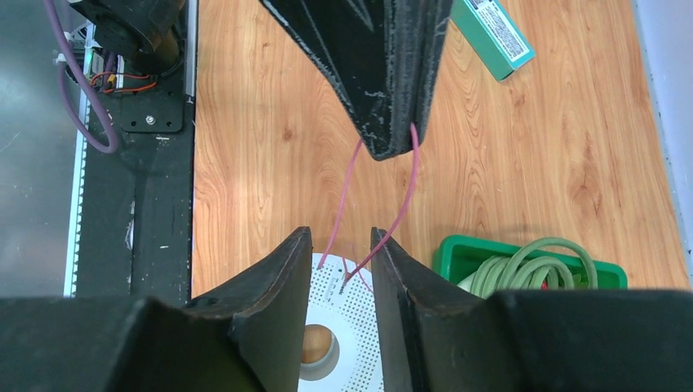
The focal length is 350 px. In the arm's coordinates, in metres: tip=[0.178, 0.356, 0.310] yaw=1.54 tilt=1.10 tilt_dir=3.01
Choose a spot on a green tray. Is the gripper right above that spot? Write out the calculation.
Green tray: pixel (462, 252)
Spot straight below the gripper: (292, 258)
Gap right in the image ≈ 0.210 m
Gap up in the image ≈ 0.006 m
Image right, in the arm's axes = (cos(yaw), sin(yaw)) = (cos(1.54), sin(1.54)) = (0.031, 1.000)
Image up, in the arm's axes = (-sin(yaw), cos(yaw)) = (-1.000, 0.031)
Move = gap right · image right + gap up · image up = 0.210 · (0.031, 1.000) + 0.006 · (-1.000, 0.031) = (0.001, 0.210) m
Goal = tip + move = (0.178, 0.356) + (0.001, 0.210) = (0.179, 0.566) m
Distance to move = √(0.001² + 0.210²) = 0.210 m
Lined up (within 0.02 m)? 0.210 ≥ 0.02, so no
